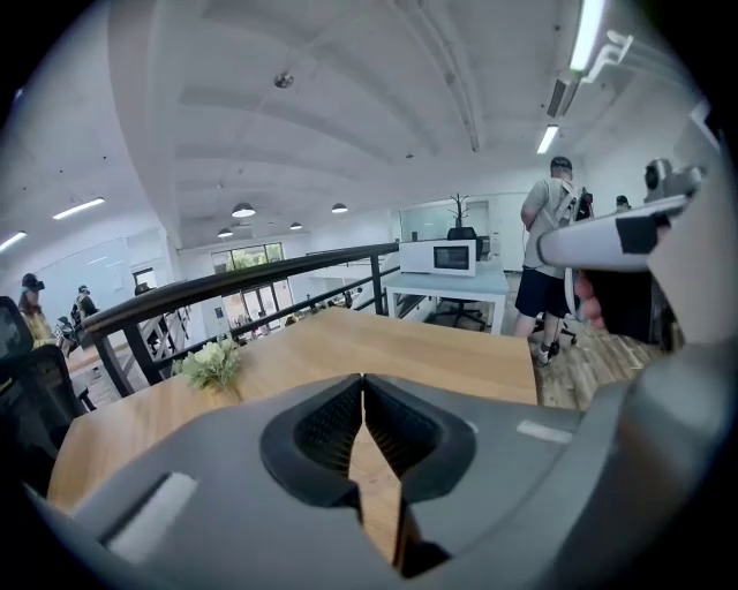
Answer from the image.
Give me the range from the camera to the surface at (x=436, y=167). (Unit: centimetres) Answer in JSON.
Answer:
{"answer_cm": 443.6}
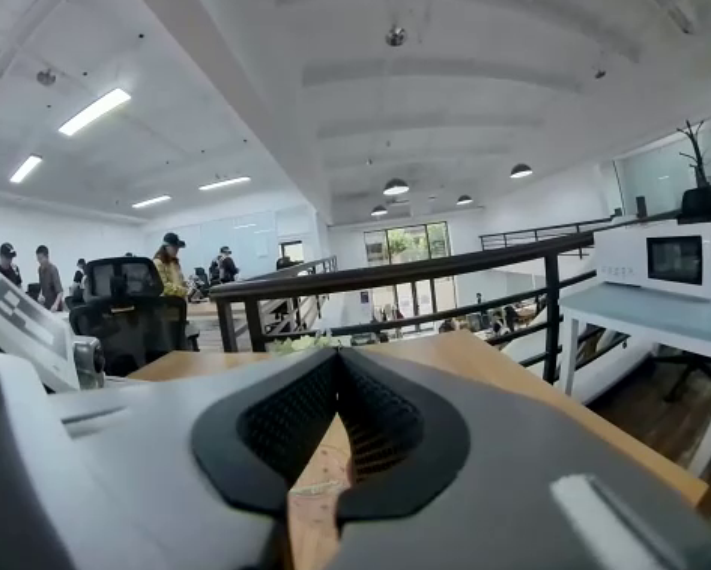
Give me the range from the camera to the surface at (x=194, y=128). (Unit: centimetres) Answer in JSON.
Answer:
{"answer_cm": 297.4}
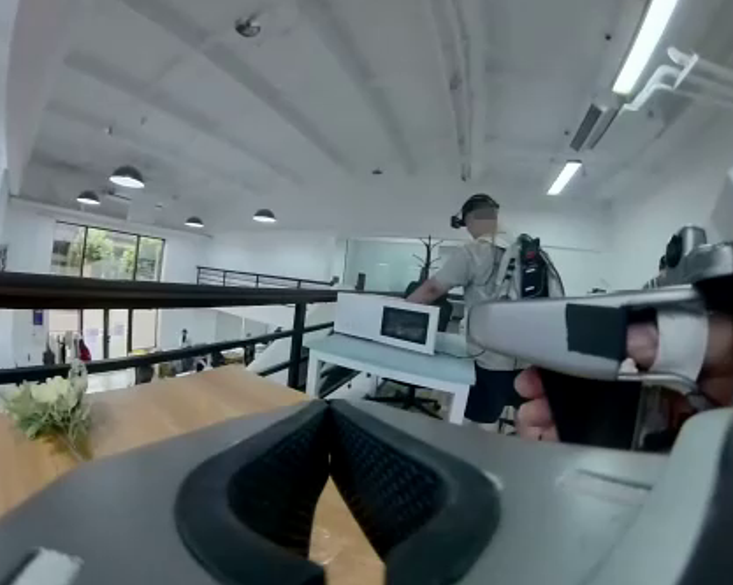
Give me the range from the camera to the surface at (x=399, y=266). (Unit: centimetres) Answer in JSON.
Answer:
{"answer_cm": 639.1}
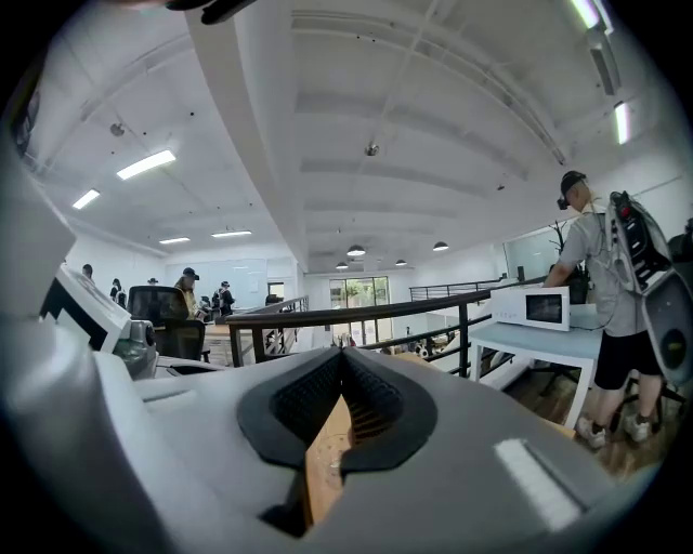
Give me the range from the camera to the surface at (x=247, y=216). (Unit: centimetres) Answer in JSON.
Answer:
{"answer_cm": 460.5}
